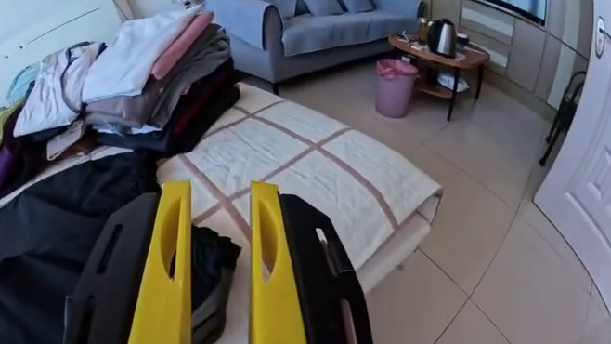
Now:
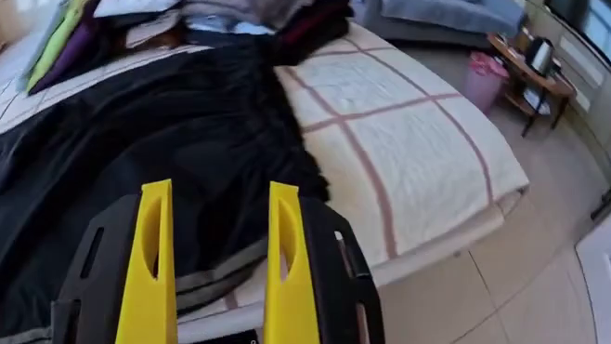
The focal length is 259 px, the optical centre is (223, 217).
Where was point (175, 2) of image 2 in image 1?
[76, 115]
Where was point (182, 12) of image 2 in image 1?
[86, 121]
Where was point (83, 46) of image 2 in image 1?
[9, 165]
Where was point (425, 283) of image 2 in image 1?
[386, 295]
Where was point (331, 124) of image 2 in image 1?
[220, 208]
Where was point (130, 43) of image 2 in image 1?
[50, 155]
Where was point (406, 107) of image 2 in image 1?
[290, 166]
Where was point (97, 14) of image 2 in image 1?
[15, 133]
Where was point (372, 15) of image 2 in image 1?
[276, 59]
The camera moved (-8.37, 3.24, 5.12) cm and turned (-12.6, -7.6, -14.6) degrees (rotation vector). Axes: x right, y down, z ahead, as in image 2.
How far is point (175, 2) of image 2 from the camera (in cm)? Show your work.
In image 1: (76, 115)
Lens distortion: too large to triangulate
Depth ≈ 41.8 cm
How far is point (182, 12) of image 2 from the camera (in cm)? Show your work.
In image 1: (86, 121)
Lens distortion: too large to triangulate
Depth ≈ 45.1 cm
